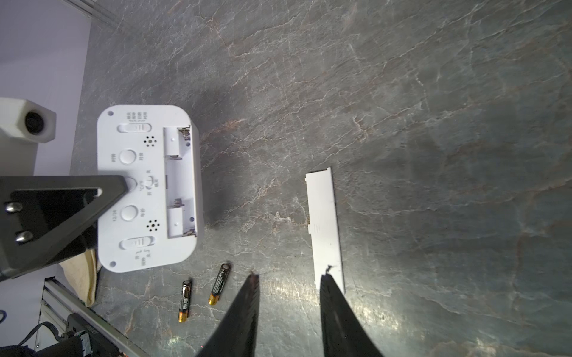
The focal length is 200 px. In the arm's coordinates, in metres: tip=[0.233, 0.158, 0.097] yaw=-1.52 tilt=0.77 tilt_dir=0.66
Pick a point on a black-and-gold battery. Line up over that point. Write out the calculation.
Black-and-gold battery: at (225, 268)
Where the gripper would land: (338, 252)
Gap right in the image ~ -0.125 m
Gap up in the image ~ -0.030 m
Image right, in the arm's axes = (cos(yaw), sin(yaw)) = (cos(-1.52), sin(-1.52)) = (0.051, -0.999)
Image up, in the arm's axes = (-sin(yaw), cos(yaw)) = (0.999, 0.051)
Move = gap right * image right + gap up * image up = -0.125 * (0.051, -0.999) + (-0.030) * (0.999, 0.051) = (-0.036, 0.123) m
Target = tip + move = (0.233, 0.158) + (-0.036, 0.123) = (0.197, 0.281) m
Length of the move = sqrt((-0.036)**2 + 0.123**2) = 0.128 m
Lined up to begin with (within 0.02 m)? 0.128 >= 0.02, so no
